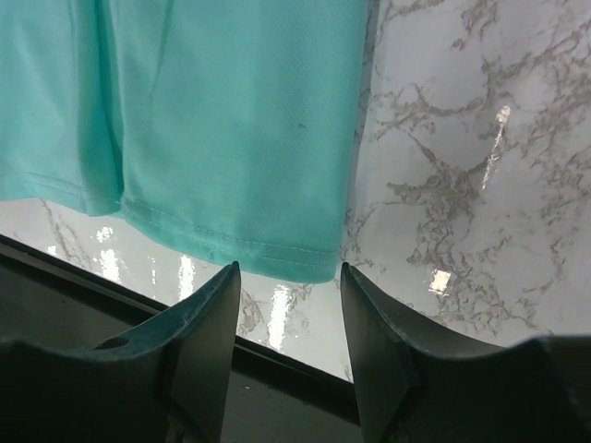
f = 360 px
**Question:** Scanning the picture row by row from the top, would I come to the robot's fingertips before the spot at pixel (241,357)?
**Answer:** yep

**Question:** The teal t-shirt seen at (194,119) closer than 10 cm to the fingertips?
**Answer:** yep

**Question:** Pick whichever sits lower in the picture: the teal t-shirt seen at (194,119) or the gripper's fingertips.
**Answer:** the gripper's fingertips

